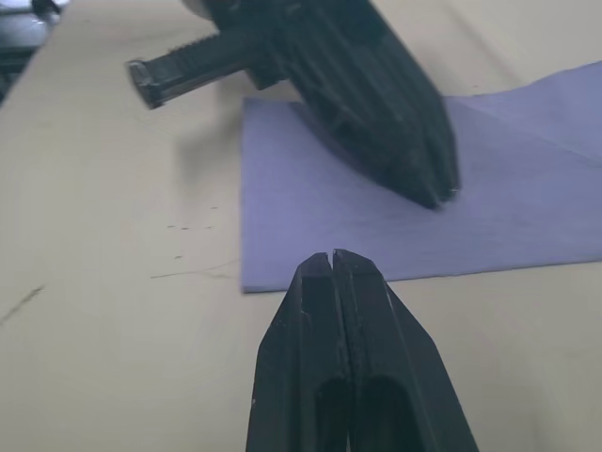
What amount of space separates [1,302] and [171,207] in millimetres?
60

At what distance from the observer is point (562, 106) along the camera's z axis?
0.151 m

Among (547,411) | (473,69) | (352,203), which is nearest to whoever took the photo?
(547,411)

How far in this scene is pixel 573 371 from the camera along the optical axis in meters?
0.094

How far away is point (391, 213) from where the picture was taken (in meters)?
0.122

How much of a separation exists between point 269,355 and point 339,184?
0.255 ft

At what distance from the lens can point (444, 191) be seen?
0.120m

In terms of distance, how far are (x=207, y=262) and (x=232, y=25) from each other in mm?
83

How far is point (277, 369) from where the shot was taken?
0.200 feet

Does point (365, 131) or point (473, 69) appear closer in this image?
point (365, 131)

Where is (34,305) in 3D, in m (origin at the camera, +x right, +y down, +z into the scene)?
(-0.083, 0.026, 0.113)

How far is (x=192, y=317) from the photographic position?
0.109 m

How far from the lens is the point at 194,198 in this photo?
5.30 inches

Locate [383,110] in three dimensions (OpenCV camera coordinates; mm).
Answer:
(25, -34, 112)

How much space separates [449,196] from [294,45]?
0.071 metres

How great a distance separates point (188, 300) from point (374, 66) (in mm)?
92

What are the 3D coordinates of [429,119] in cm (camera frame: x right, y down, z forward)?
(4.1, -3.3, 11.6)

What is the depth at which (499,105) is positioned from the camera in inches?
6.11

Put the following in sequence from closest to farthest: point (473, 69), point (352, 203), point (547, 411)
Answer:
point (547, 411) < point (352, 203) < point (473, 69)

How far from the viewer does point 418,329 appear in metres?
0.068

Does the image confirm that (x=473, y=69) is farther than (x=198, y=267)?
Yes

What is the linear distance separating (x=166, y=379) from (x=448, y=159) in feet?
0.349

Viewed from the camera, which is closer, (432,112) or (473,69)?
(432,112)
